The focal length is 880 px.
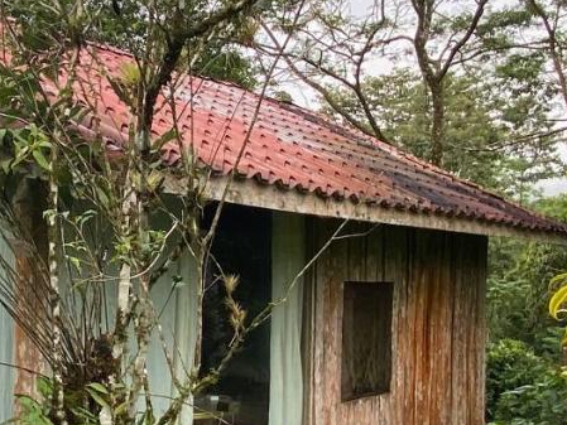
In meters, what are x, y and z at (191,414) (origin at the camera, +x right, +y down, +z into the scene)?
(-0.55, 1.20, 5.15)

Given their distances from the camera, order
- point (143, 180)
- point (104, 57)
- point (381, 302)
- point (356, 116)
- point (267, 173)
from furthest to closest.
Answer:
point (356, 116)
point (381, 302)
point (104, 57)
point (267, 173)
point (143, 180)

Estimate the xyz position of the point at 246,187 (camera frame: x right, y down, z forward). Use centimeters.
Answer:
(-19, -12, 435)

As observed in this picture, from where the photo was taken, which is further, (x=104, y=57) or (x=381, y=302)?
(x=381, y=302)

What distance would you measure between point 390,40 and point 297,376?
9.03 metres

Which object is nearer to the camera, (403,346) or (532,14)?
(403,346)

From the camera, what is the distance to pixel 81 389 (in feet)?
12.7

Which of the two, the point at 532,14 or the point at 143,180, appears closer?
the point at 143,180

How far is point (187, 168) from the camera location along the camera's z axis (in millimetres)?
3886

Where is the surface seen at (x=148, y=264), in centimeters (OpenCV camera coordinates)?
(-62, 24, 398)

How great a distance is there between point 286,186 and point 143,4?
45.8 inches

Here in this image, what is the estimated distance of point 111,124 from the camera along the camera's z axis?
172 inches

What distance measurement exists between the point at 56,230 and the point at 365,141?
604 centimetres

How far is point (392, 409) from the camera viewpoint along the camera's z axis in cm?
730

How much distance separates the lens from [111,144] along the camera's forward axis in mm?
3954

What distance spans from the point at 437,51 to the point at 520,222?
27.9ft

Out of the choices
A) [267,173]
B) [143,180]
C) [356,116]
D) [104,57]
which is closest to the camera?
[143,180]

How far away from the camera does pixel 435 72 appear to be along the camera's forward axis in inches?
591

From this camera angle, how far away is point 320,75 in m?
15.6

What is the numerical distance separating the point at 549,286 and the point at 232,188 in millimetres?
9900

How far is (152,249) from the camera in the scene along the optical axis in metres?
3.93

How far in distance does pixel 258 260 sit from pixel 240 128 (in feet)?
3.19

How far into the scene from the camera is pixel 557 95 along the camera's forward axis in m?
17.3
